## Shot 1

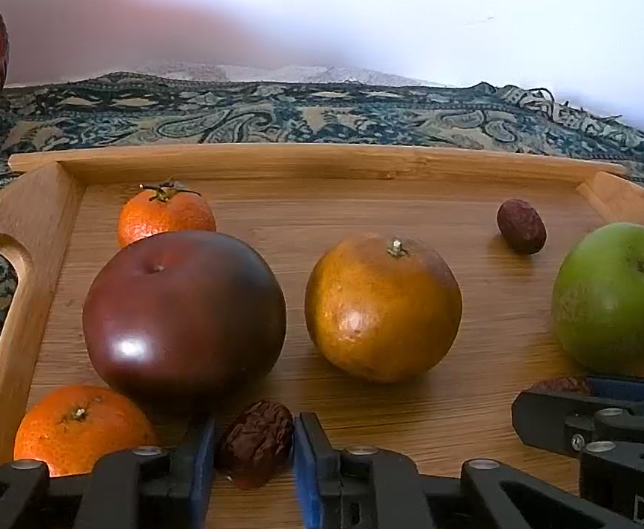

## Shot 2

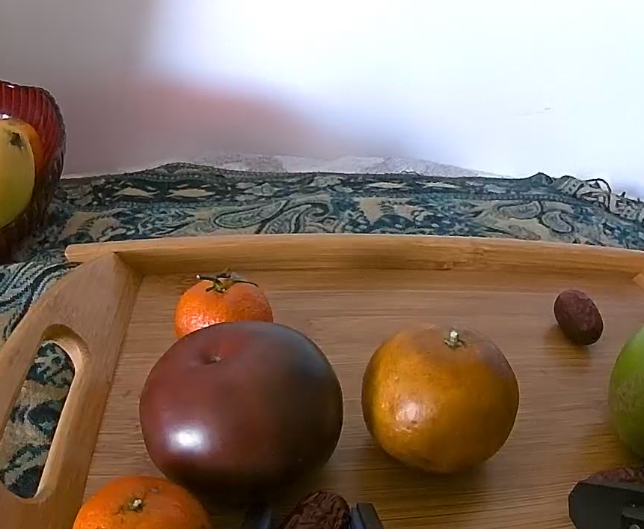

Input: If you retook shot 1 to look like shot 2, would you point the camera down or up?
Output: Up.
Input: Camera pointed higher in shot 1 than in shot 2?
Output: No.
